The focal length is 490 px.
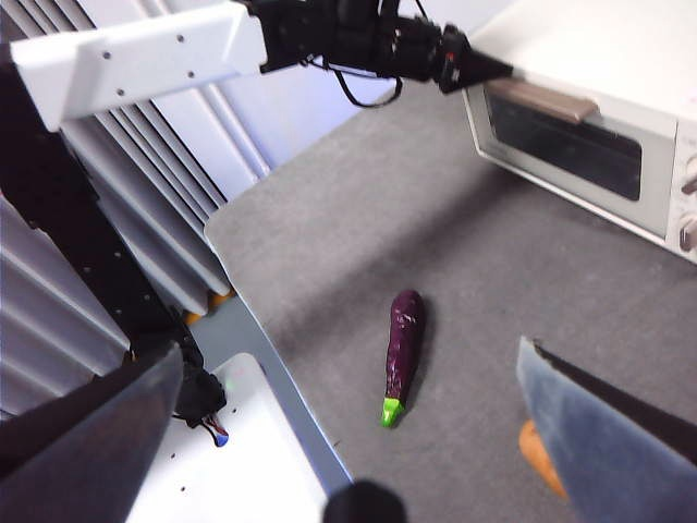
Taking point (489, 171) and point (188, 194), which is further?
point (188, 194)

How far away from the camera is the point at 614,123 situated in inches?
18.85

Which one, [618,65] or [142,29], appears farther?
[618,65]

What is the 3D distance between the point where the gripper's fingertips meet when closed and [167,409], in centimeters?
4.5

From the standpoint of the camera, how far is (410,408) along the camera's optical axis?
3.68 inches

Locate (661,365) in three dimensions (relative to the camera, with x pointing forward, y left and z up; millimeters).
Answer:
(485, -299, -104)

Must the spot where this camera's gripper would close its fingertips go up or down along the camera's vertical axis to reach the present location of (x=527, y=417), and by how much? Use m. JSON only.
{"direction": "down", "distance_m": 0.130}

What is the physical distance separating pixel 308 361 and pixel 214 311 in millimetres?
1354

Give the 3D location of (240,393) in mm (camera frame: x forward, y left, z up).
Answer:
(645, 154, -176)

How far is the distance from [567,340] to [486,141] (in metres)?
0.311

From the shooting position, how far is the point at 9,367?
1.546m

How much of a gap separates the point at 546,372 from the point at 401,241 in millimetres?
616

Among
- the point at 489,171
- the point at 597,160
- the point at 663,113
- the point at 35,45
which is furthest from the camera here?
the point at 489,171

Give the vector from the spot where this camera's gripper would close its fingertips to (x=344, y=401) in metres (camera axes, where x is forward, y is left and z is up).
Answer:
(0.462, 0.016, -0.139)

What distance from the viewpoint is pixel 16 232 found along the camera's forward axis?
141.4 centimetres

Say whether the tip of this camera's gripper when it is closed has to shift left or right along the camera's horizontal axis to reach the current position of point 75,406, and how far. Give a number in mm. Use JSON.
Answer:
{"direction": "left", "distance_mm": 46}

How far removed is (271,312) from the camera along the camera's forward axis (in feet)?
2.355

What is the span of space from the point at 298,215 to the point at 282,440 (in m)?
0.770

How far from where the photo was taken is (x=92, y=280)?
472mm

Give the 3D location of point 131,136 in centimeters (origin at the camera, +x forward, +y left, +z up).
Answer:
(139.3, 63.8, 34.8)

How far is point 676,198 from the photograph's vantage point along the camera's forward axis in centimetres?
47.2

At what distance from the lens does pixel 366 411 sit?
566 mm

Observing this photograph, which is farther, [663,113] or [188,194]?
[188,194]

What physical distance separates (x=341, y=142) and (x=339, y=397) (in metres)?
0.516

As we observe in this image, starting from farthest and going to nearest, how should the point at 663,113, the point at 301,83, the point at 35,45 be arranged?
the point at 301,83, the point at 663,113, the point at 35,45

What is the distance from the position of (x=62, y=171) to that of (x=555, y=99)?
463 mm

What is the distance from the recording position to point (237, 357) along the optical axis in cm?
68.7
